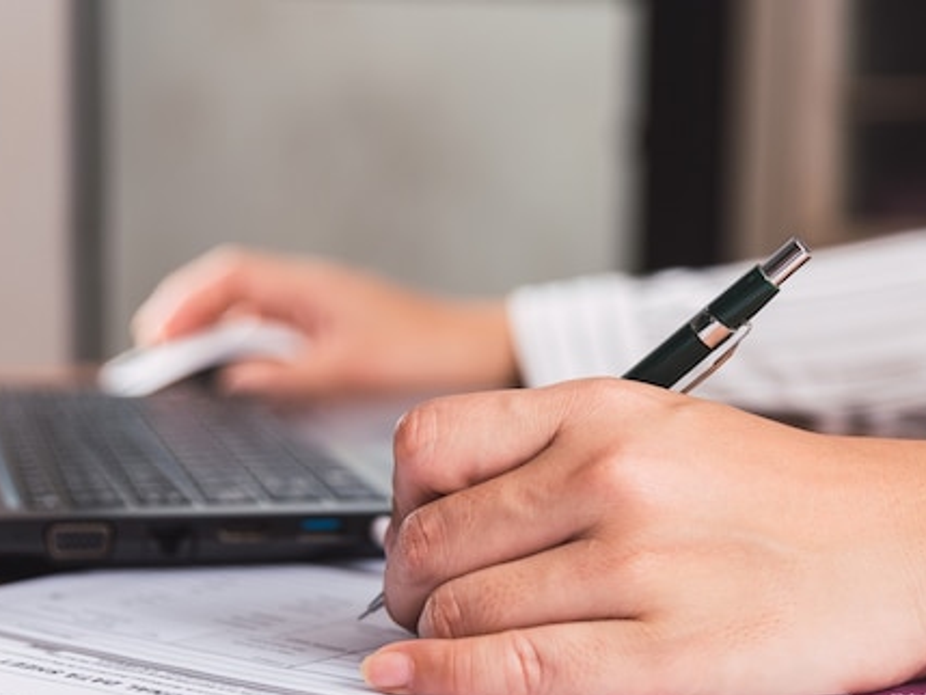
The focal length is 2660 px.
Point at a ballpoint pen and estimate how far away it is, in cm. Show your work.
Position in the image: (704, 333)
Edges: (359, 618), (804, 251)
Apparent size = √((804 − 359)² + (618 − 251)²) = 577 px
Physical size ≈ 12.5 cm
Depth = focal length × physical size ÷ apparent size = 2660 × 12.5 ÷ 577 = 57.6 cm
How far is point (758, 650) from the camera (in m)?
0.531
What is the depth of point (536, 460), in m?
0.548
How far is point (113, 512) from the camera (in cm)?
66.1
